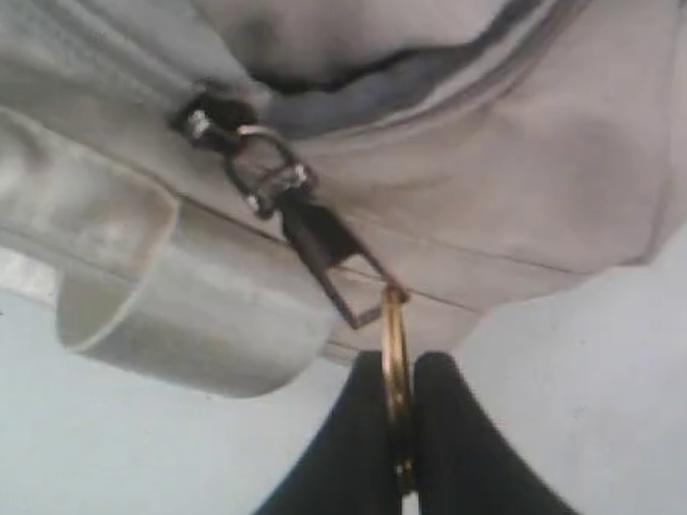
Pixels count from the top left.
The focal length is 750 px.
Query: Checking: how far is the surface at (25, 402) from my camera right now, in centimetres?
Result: 27.8 centimetres
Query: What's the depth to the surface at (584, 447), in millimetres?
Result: 349 millimetres
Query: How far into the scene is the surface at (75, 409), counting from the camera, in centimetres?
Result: 28.2 centimetres
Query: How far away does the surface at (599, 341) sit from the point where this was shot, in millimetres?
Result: 336 millimetres
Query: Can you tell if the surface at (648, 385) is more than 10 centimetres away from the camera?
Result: yes
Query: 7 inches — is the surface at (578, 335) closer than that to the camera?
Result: no
